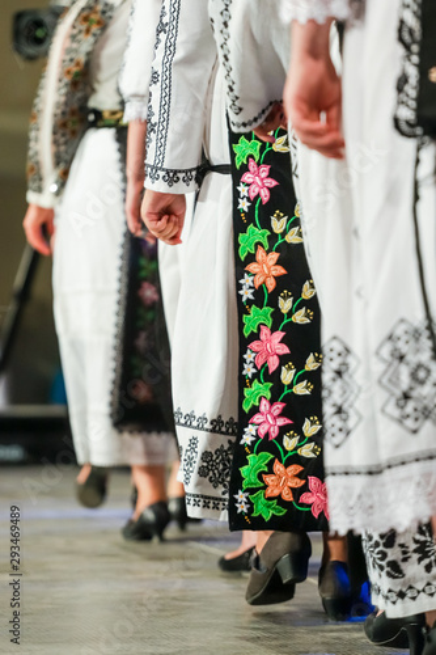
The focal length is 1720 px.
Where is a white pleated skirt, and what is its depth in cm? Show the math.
Location: (94, 307)
Edge pixels: (84, 136), (108, 464)
Size in the image = sqrt((108 - 84)^2 + (464 - 136)^2) = 329 px
Physical size ≈ 81.1 cm
Distance = focal length * physical size / size in the image = 1720 * 81.1 / 329 = 424.0 cm
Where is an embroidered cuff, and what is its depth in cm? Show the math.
Location: (172, 180)
Edge pixels: (145, 177), (198, 182)
Size in the image = sqrt((198 - 145)^2 + (182 - 177)^2) = 53 px
Physical size ≈ 9.4 cm
Distance = focal length * physical size / size in the image = 1720 * 9.4 / 53 = 305.1 cm
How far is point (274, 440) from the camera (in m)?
3.04
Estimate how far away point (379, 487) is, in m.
2.50
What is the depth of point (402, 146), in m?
2.49
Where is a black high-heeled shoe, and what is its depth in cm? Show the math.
Location: (279, 569)
Edge pixels: (254, 604), (303, 533)
Size in the image = sqrt((303 - 254)^2 + (604 - 533)^2) = 86 px
Physical size ≈ 15.4 cm
Distance = focal length * physical size / size in the image = 1720 * 15.4 / 86 = 308.0 cm
